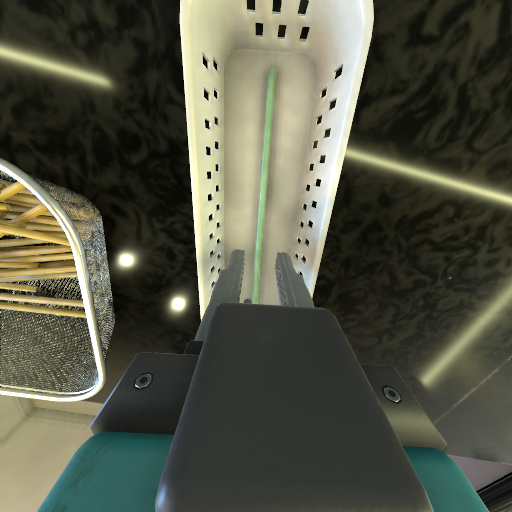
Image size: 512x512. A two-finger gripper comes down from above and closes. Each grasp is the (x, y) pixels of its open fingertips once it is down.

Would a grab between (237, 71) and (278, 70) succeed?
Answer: No

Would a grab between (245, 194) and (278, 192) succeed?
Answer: Yes

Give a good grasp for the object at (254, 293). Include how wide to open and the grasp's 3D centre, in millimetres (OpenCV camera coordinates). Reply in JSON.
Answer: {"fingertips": [[245, 210], [276, 212]], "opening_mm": 31, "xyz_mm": [5, -46, 195]}

